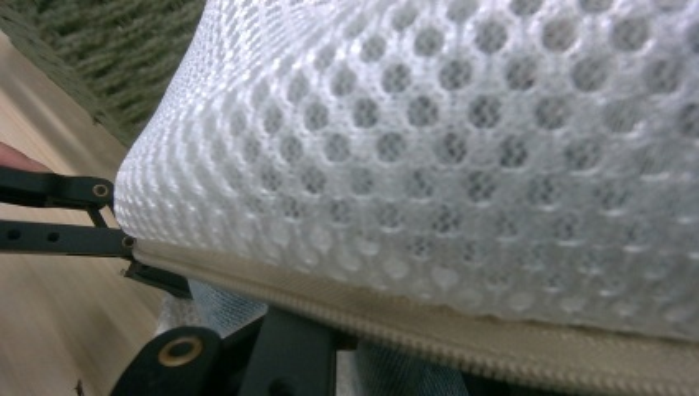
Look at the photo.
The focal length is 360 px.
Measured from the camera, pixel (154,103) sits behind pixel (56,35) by 4.4 cm.
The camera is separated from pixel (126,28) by 16.4 cm.
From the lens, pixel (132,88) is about 18.1 cm away.
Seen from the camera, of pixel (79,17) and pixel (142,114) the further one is pixel (142,114).
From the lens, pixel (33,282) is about 19.4 cm away.
